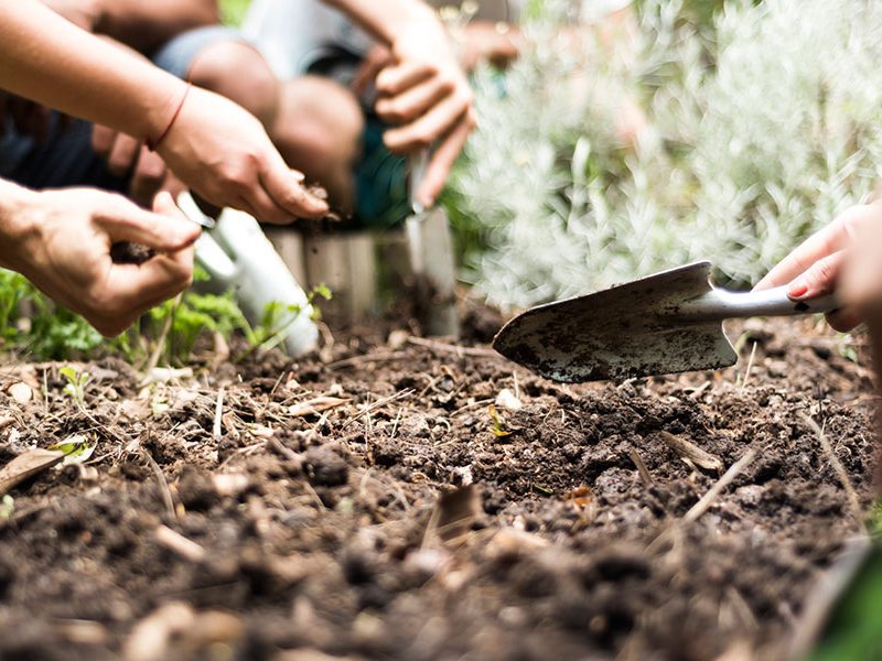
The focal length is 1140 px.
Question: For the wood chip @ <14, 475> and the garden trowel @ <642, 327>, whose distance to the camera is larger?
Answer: The garden trowel.

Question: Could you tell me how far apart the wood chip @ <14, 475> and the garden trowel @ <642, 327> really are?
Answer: 37.5 centimetres.

